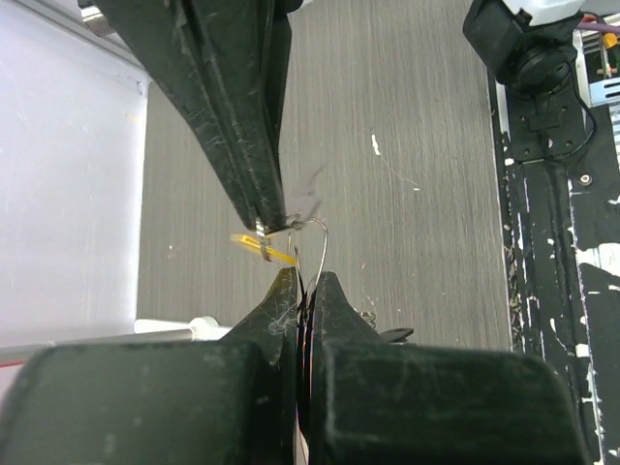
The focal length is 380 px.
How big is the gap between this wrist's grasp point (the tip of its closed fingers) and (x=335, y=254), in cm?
40.3

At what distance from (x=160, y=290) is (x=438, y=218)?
55.7 centimetres

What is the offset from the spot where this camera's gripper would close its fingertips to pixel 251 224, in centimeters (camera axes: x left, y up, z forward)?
(1.7, 2.0, -2.8)

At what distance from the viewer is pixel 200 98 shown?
0.098m

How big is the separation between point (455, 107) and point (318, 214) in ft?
0.780

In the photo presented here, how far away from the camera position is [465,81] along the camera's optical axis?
0.478 meters

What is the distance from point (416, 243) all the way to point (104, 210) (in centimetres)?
64.1

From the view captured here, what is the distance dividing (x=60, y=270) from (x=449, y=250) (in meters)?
0.686

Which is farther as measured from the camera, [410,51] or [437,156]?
[410,51]

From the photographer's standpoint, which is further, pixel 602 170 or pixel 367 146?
pixel 367 146

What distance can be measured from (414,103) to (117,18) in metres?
0.482

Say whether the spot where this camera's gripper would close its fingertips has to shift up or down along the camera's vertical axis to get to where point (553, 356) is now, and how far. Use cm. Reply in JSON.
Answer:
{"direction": "down", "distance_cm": 11.1}

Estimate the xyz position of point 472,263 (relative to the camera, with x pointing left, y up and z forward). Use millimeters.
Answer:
(-192, -35, 448)

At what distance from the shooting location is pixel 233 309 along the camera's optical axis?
0.645 metres

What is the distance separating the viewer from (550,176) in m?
0.412

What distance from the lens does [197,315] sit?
692mm

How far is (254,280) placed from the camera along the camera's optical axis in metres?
0.627

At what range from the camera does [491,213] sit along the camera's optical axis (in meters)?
0.443

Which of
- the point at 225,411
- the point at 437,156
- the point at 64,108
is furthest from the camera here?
the point at 64,108

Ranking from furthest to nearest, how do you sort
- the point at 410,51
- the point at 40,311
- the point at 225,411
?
the point at 40,311, the point at 410,51, the point at 225,411

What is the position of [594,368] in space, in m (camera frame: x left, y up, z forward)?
(-0.282, -0.134, 0.373)

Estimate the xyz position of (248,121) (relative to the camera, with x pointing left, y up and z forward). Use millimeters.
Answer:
(17, 31, 103)

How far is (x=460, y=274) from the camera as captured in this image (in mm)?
454

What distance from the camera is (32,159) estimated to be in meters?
0.685

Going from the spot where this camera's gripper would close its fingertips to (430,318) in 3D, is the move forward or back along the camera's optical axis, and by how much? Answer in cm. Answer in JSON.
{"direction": "forward", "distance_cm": 31.7}

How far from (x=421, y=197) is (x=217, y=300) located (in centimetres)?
39.1

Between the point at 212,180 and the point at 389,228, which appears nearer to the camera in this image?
the point at 389,228
